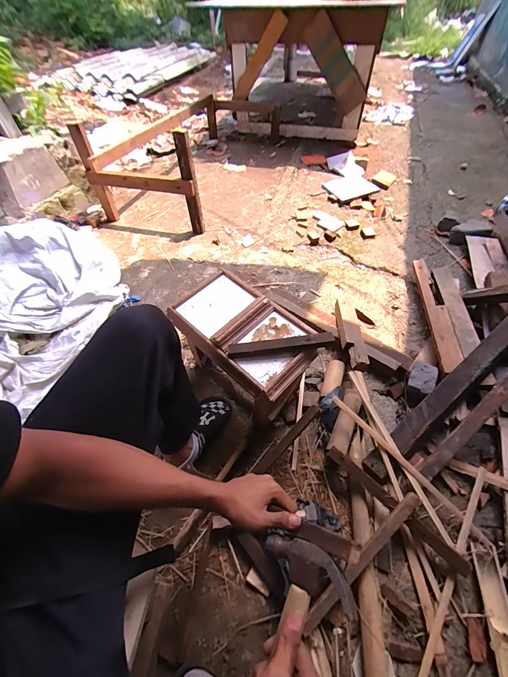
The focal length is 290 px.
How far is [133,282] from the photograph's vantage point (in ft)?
4.278

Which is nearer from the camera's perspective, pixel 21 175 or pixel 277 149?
pixel 21 175

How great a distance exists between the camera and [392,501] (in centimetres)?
67.0

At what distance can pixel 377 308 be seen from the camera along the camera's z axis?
1160mm

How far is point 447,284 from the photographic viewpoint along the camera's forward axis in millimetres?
1097

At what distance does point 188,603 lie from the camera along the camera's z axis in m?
0.629

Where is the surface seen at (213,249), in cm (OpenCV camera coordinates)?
(-20.2, -44.6, 143.8)

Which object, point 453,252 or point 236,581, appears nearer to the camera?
point 236,581

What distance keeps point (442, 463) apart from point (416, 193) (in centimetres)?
164.3

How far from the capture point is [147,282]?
4.227 feet

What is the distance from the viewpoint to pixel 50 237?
4.023ft

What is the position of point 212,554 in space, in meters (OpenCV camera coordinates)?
(-0.097, 0.512, 0.682)

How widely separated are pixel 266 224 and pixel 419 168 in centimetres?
125.1

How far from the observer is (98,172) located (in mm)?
1458

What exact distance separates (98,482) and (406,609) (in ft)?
2.224

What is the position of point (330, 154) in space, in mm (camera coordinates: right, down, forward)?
(554, -1334, 2093)

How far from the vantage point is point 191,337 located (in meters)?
0.730

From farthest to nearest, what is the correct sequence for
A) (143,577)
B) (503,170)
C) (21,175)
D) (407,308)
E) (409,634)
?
(503,170) > (21,175) > (407,308) > (409,634) > (143,577)

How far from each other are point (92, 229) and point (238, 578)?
1.690 meters

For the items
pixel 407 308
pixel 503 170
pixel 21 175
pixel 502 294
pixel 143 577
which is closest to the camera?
pixel 143 577

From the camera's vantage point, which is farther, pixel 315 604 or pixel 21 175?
pixel 21 175

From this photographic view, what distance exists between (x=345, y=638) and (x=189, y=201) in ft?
5.254

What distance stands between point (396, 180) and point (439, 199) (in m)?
0.320
